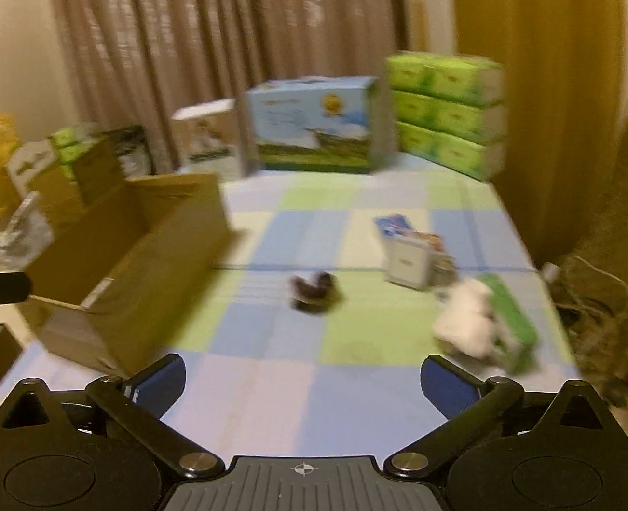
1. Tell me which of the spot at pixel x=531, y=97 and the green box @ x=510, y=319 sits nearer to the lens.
the green box @ x=510, y=319
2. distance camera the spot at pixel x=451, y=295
around 41.6 cm
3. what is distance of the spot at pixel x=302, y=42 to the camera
around 143.5 cm
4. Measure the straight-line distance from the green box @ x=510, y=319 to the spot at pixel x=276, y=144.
around 65.2 cm
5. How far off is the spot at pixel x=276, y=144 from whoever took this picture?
around 82.3 cm
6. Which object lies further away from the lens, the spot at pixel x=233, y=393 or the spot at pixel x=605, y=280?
the spot at pixel x=605, y=280
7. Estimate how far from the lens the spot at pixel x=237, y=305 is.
around 50.5 cm
